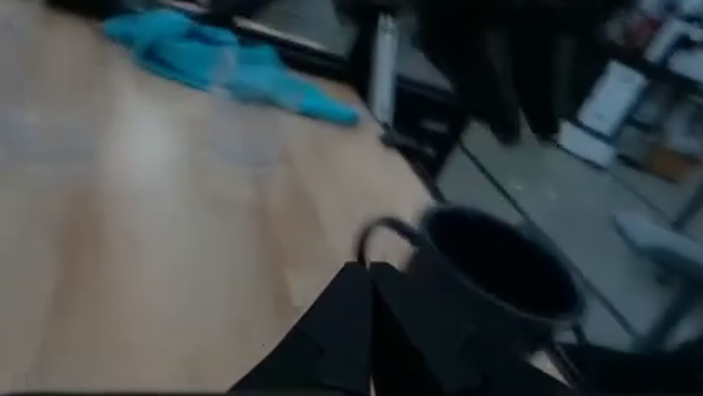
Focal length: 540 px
Operator: For this image, determine the depth of the spot at (331, 89). (Unit: millimeters) Return JSON.
Robot: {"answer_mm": 766}
Operator: From this vantage point, how far off is the spot at (491, 320), in millimeters? Return JSON.
Robot: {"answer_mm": 275}
Operator: what is distance between the spot at (491, 320) and the spot at (331, 89)
(Unit: millimeters) Return JSON.
Robot: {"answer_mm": 545}
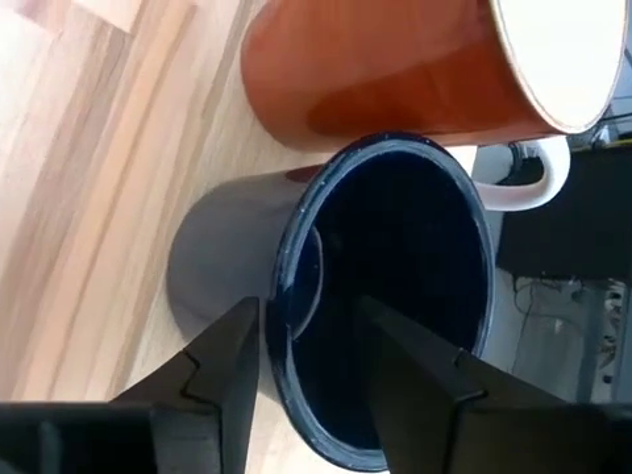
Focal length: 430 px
Operator: For this image, determine the depth of the spot at (429, 191). (Unit: millimeters) Return JSON.
Robot: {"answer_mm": 145}
Operator: From this vantage point, how far off is the spot at (145, 77), in millimeters? Return JSON.
Robot: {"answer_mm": 308}
Operator: what is distance between the spot at (20, 157) and the spot at (447, 225)
(Unit: millimeters) Return JSON.
Robot: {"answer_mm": 264}
